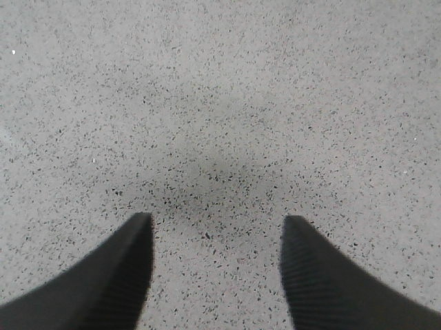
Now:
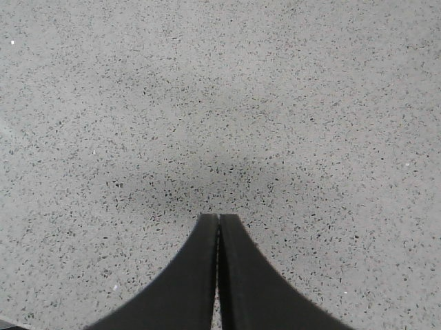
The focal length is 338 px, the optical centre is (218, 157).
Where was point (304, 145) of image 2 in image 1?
[303, 153]
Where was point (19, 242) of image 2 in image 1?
[18, 250]
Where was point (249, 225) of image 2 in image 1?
[248, 233]
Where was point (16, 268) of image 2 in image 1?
[15, 276]
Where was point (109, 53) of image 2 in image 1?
[109, 63]
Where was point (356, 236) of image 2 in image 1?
[355, 244]
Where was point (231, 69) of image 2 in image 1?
[230, 78]
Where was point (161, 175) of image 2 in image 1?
[160, 183]
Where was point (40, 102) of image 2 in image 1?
[40, 110]
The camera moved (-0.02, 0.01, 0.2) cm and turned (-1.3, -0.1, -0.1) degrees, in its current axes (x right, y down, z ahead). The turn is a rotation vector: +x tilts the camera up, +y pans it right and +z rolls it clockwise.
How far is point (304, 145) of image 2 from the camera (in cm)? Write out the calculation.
In image 1: (303, 153)
Lens distortion: small
Without the rotation = (303, 153) rotated by (1.3, 0.1, 0.1) degrees = (304, 145)
Disparity in x = 304 - 304 = 0 px, too small to triangulate
Estimated depth ≈ 30.5 cm
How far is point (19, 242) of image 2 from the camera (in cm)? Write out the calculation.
In image 1: (18, 250)
Lens distortion: small
Without the rotation = (18, 250) rotated by (1.3, 0.1, 0.1) degrees = (20, 241)
Disparity in x = 20 - 19 = 1 px, too small to triangulate
Estimated depth ≈ 27.2 cm
